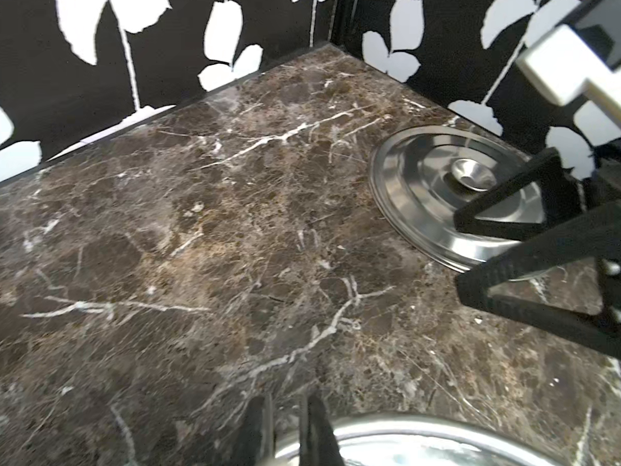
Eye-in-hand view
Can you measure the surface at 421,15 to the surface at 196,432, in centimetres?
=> 71.0cm
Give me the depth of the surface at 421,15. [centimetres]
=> 64.0cm
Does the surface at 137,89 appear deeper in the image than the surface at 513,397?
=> yes
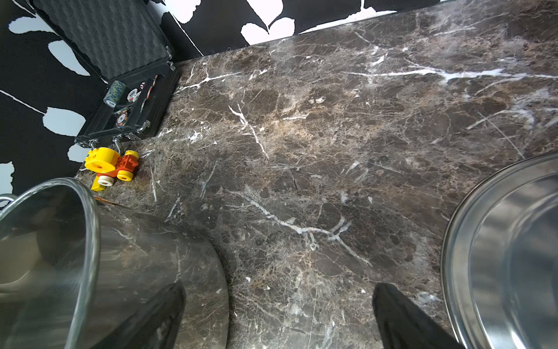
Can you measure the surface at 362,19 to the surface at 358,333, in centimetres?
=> 48.8cm
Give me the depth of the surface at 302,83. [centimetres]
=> 35.8cm
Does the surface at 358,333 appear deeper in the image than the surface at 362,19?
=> no
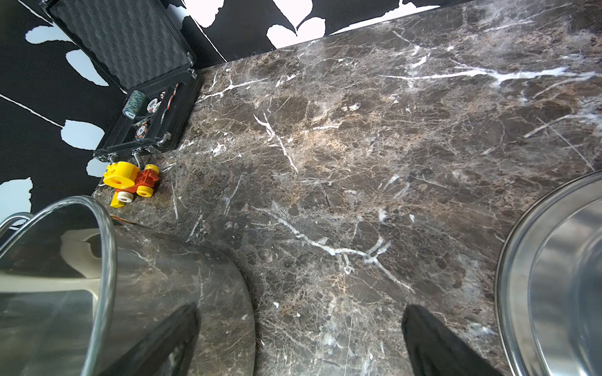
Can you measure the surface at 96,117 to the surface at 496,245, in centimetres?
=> 87.5cm
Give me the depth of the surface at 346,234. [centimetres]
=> 25.1cm
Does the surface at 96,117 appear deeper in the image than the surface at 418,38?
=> yes
